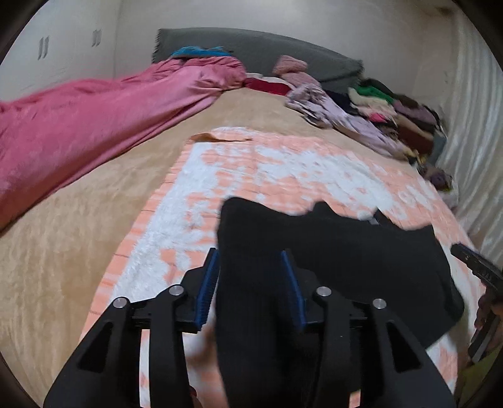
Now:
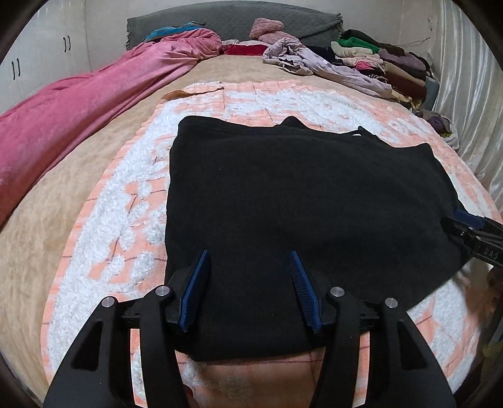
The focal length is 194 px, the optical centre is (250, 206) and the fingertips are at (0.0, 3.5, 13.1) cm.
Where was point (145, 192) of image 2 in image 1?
[185, 266]
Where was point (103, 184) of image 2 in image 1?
[134, 241]
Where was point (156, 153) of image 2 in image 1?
[192, 219]
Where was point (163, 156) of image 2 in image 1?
[200, 224]
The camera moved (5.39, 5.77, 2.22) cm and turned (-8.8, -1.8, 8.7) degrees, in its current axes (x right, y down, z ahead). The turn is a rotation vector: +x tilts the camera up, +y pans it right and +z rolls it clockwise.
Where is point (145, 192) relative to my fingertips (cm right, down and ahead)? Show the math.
Same point in image 1: (185, 266)
Lens distortion: too large to triangulate
Depth: about 18.2 cm
Right of the camera: about -10.9 cm
Down from the camera: about -1.5 cm
Offset = (right, down, depth) - fingertips = (-10.9, -1.5, 18.2) - (0.0, 3.5, 13.1) = (-10.9, -5.0, 5.1) cm
Would closing now pinch that exact spot? no
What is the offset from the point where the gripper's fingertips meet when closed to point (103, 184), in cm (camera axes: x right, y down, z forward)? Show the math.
Same point in image 1: (134, 241)
Lens distortion: too large to triangulate
Depth: about 18.8 cm
Right of the camera: about -18.0 cm
Down from the camera: about -2.8 cm
Offset = (right, down, depth) - fingertips = (-18.0, -2.8, 18.8) - (0.0, 3.5, 13.1) = (-18.0, -6.3, 5.7) cm
Would closing now pinch that exact spot? no
